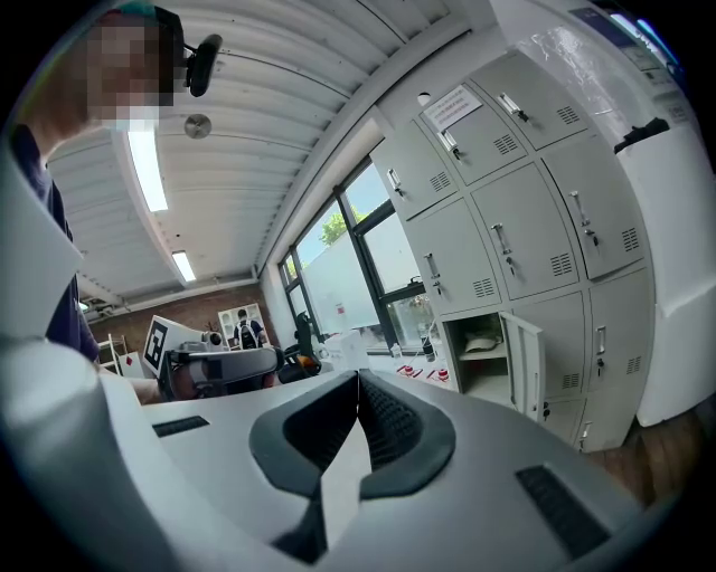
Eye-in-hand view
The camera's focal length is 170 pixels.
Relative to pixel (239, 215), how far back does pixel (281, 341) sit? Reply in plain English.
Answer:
Close to 1.80 m.
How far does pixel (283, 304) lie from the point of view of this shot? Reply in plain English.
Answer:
Roughly 3.61 m from the viewpoint.
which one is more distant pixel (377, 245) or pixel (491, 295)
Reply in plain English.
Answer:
Pixel (377, 245) is the more distant one.
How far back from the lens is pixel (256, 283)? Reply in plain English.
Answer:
Roughly 4.08 m from the viewpoint.
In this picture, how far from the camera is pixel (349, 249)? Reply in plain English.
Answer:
Depth: 2.08 m.
